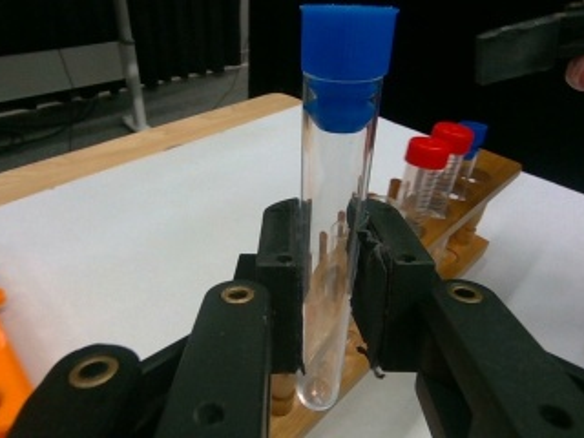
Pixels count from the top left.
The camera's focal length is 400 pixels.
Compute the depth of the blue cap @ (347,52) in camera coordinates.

5.9 cm.

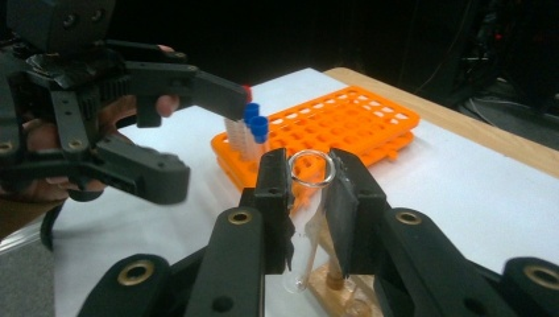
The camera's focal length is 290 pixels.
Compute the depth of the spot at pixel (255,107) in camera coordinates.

25.4 cm.

